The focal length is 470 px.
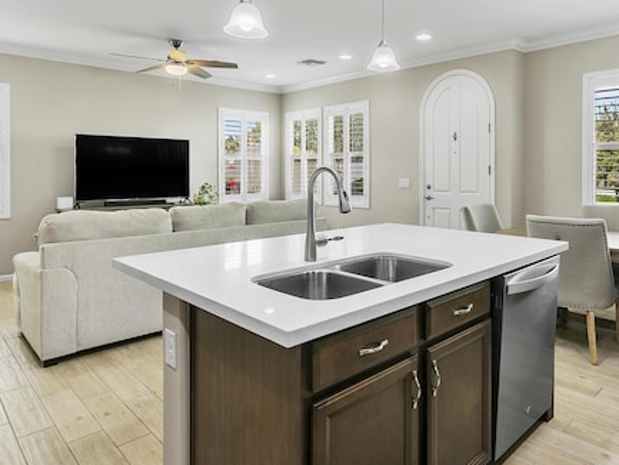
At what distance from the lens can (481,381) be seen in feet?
5.96

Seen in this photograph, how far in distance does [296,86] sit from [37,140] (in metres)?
3.84

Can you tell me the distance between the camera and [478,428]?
1.84 metres

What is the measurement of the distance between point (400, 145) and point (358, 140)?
838 millimetres

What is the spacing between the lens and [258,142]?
8036mm

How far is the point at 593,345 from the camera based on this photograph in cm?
304

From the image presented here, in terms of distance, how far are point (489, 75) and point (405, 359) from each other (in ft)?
15.3

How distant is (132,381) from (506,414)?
7.24 ft

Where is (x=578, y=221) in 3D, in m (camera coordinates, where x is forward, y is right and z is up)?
(2.93, 1.76, 0.07)

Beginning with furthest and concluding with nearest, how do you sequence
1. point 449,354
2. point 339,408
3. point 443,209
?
point 443,209, point 449,354, point 339,408

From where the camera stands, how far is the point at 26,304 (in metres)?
3.49

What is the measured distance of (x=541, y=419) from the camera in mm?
2345

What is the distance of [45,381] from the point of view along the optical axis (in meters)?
3.07

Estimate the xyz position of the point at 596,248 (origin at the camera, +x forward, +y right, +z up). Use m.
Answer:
(2.91, 1.87, -0.10)

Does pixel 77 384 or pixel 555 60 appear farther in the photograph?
pixel 555 60

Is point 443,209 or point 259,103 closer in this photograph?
point 443,209

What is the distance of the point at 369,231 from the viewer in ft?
9.18

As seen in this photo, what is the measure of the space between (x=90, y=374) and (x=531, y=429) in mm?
2632

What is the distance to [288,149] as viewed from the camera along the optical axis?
8.16m

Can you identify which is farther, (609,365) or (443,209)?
(443,209)

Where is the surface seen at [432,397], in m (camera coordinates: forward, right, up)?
(1.57, 0.42, -0.55)

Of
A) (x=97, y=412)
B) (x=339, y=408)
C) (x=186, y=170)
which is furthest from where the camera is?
(x=186, y=170)

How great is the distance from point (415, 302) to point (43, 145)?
597 cm
